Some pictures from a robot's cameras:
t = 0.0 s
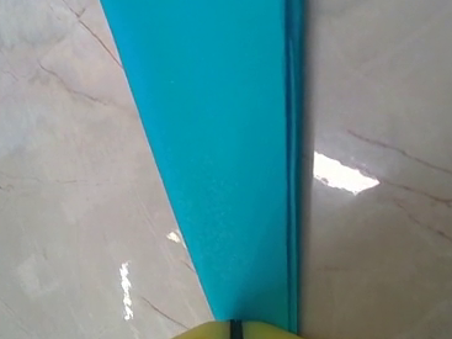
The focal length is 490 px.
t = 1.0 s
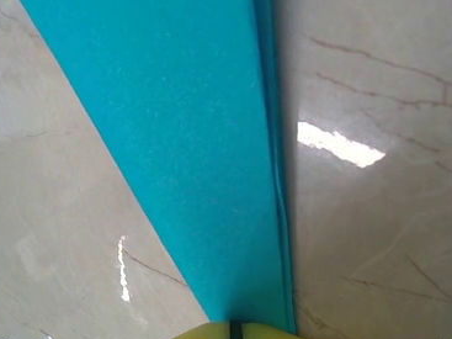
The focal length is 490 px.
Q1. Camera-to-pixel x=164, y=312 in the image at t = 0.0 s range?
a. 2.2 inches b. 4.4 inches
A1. b.

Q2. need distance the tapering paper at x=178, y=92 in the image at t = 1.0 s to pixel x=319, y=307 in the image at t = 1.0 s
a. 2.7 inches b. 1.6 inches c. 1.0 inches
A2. b.

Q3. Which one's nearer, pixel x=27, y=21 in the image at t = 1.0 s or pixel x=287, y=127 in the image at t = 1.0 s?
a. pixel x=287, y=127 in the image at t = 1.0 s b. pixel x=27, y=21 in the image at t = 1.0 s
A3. a.

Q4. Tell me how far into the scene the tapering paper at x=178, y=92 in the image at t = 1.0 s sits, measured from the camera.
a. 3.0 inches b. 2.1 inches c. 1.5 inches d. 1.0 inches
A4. a.

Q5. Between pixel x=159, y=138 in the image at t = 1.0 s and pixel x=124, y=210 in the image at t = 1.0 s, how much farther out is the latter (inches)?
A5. 0.9 inches

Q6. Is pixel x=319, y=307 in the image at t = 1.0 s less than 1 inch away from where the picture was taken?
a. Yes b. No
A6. b.

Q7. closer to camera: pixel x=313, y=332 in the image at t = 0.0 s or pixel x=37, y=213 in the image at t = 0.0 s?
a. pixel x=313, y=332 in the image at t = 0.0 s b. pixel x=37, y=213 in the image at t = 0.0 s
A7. a.

